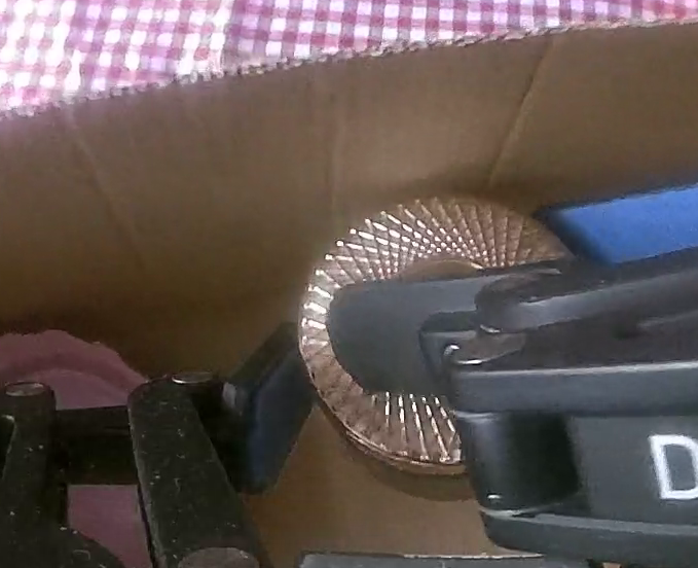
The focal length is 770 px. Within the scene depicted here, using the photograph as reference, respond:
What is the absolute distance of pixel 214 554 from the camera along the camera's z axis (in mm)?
71

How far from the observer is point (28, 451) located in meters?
0.087

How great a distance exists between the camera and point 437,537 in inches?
7.42

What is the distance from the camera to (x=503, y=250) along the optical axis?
159mm

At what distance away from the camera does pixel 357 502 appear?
0.191 meters

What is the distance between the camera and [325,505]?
0.191 meters

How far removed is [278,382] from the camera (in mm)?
130

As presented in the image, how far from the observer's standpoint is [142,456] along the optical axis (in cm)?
8.9
